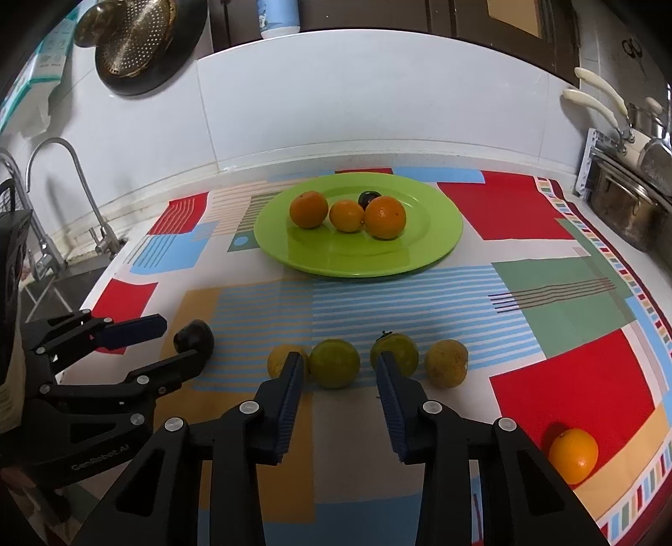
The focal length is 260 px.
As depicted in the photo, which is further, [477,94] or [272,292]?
[477,94]

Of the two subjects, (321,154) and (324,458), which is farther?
(321,154)

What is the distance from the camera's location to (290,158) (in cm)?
35.7

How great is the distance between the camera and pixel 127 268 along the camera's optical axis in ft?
0.795

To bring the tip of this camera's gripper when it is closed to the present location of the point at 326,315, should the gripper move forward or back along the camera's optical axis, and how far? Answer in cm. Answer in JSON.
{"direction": "forward", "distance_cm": 5.9}

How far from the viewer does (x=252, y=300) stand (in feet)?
0.671

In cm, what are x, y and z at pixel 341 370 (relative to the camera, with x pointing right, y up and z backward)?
(0.1, -4.4, -13.5)

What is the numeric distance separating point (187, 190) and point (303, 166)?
0.663 ft

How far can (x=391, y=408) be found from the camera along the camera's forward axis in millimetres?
86

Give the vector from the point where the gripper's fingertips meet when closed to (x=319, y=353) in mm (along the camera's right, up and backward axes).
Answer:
(-12, 1, -10)

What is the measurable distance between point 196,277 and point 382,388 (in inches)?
8.54

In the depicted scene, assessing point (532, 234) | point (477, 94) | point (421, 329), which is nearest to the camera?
point (421, 329)

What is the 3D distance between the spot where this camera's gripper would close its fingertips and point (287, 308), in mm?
81

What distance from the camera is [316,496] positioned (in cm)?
10.0

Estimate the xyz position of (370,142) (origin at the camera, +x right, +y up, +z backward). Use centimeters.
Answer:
(4.7, 22.4, -34.7)

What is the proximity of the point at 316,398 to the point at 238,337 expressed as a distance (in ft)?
0.250

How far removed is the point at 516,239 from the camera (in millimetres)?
244

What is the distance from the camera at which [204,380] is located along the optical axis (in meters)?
0.152

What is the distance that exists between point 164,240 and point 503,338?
0.400 metres

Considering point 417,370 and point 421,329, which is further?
point 421,329

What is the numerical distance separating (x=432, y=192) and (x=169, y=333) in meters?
0.319

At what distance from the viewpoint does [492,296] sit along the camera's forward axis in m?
0.188

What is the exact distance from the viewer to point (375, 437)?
12.3 centimetres

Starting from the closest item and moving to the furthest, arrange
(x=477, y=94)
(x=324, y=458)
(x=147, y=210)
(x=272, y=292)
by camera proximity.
(x=324, y=458) < (x=272, y=292) < (x=477, y=94) < (x=147, y=210)

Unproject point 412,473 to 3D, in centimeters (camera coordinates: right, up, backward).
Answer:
(3.7, -9.6, -10.6)

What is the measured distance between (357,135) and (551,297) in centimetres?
33.4

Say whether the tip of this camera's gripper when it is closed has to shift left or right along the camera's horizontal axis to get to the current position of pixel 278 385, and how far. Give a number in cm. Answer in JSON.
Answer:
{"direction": "left", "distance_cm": 2.5}
